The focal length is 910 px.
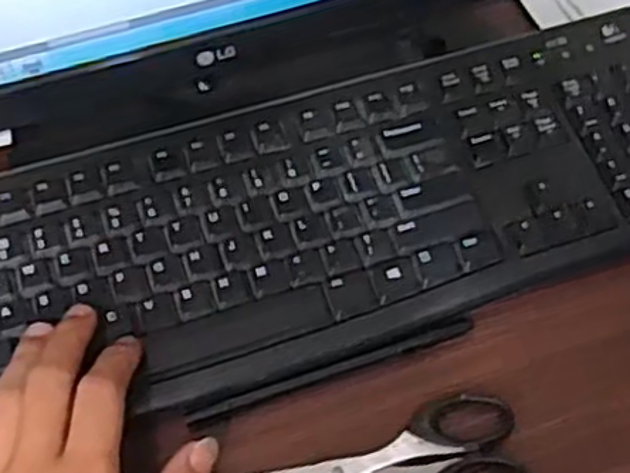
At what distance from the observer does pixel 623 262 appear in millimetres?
468

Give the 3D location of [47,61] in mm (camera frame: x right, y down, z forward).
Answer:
(-126, -82, 434)

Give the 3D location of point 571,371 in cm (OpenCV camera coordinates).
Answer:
(12.5, 6.6, 43.9)

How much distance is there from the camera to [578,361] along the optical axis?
442 millimetres

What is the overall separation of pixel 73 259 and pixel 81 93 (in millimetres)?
122

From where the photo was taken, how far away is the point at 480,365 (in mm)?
440

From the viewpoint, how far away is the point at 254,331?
447mm

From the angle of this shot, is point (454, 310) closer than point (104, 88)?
Yes

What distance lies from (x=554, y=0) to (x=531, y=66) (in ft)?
0.304

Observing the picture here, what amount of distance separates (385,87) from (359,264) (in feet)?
0.375

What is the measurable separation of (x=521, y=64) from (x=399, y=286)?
0.539 feet

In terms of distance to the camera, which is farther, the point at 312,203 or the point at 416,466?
the point at 312,203

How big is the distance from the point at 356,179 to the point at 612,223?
0.136 m

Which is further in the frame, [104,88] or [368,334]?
[104,88]

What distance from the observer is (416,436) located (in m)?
0.422

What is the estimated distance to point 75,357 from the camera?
1.322 ft

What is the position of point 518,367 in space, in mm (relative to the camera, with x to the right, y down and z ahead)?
(99, 64, 439)

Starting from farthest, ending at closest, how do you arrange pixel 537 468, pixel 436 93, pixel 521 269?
pixel 436 93 → pixel 521 269 → pixel 537 468

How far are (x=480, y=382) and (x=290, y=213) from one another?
130 mm

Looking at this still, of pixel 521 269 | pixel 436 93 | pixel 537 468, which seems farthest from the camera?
pixel 436 93

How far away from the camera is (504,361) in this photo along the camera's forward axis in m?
0.440

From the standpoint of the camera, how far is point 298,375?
1.451 feet

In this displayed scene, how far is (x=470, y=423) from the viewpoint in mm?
424
